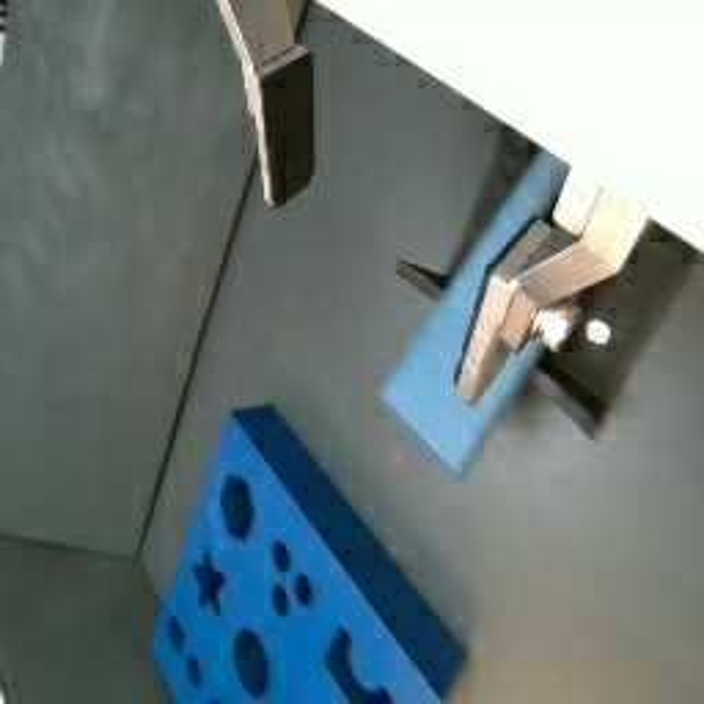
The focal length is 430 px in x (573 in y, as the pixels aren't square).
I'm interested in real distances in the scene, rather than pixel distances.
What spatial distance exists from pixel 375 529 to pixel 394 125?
23.7 cm

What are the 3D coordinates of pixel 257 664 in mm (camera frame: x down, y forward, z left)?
(205, 378, 77)

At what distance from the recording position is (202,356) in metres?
0.461

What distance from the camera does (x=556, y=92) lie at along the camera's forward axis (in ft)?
0.221

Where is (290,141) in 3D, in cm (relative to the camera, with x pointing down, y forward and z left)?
(-5.9, 15.8, 2.0)

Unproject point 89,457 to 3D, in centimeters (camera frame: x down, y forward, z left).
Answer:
(8.6, 47.7, 28.5)

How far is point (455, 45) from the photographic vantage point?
0.077 meters

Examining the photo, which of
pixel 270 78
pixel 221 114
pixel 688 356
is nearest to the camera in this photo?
pixel 270 78

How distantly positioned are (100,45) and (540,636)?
1.549ft

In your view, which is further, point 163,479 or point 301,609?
point 163,479

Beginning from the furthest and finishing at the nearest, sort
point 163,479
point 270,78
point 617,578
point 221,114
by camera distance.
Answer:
point 163,479 → point 221,114 → point 617,578 → point 270,78

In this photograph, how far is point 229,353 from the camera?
43.7cm

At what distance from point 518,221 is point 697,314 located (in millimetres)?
103

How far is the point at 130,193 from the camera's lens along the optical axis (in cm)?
39.5

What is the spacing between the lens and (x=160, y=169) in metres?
0.392

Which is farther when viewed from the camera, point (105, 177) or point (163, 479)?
point (163, 479)

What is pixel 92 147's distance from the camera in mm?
378

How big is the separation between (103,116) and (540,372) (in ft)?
1.252

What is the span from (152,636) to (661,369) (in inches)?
20.47

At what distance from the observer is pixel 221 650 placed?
1.235ft

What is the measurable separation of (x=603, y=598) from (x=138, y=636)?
0.464m

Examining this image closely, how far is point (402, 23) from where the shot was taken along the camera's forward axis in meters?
0.082

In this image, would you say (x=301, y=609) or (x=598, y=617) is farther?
(x=301, y=609)
